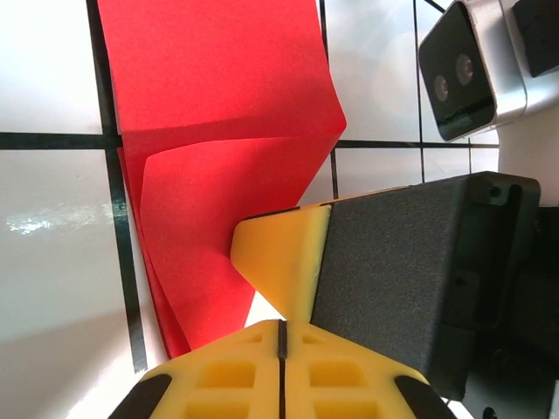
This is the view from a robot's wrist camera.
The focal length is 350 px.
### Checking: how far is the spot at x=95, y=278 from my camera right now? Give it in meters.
0.091

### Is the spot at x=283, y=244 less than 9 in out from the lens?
Yes.

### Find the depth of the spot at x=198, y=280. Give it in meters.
0.113

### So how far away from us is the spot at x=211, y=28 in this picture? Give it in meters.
0.116

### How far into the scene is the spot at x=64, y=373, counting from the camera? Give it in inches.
3.4

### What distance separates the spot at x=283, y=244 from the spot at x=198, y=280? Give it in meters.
0.033

